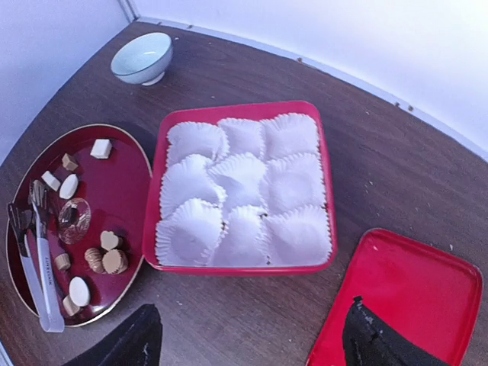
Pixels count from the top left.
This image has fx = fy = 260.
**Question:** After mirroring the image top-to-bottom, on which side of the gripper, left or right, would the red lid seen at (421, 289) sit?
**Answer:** right

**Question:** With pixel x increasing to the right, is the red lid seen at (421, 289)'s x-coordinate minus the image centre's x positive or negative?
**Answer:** positive

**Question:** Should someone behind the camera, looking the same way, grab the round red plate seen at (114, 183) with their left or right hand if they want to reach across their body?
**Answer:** right

